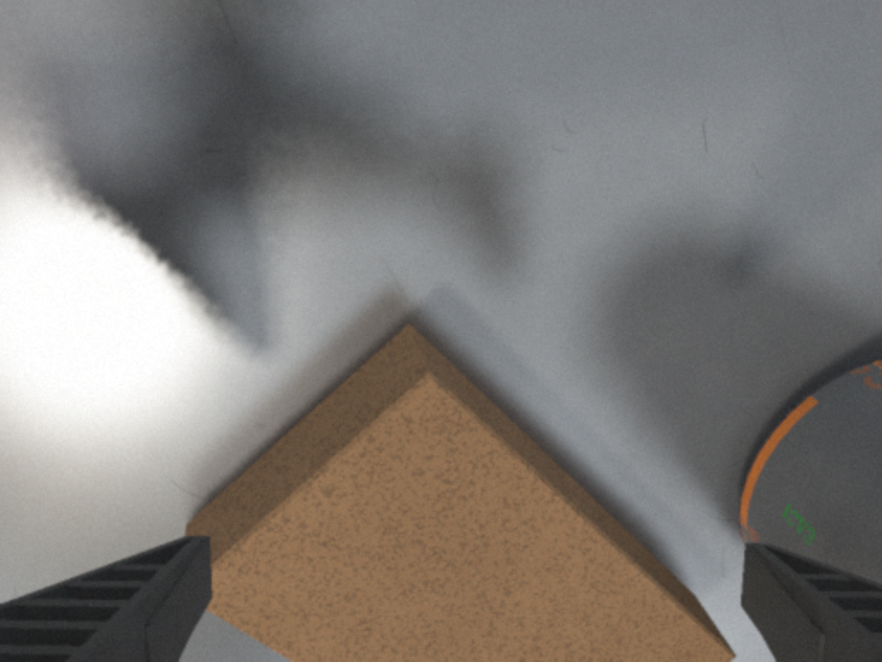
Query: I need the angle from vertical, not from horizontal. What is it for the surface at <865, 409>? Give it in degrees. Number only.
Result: 0
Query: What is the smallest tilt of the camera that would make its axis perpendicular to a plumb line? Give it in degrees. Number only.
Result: 62
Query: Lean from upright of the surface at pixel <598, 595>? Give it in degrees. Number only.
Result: 90
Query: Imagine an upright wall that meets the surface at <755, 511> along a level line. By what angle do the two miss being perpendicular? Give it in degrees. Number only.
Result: 90
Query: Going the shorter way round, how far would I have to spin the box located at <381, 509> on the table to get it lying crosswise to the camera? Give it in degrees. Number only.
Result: 49
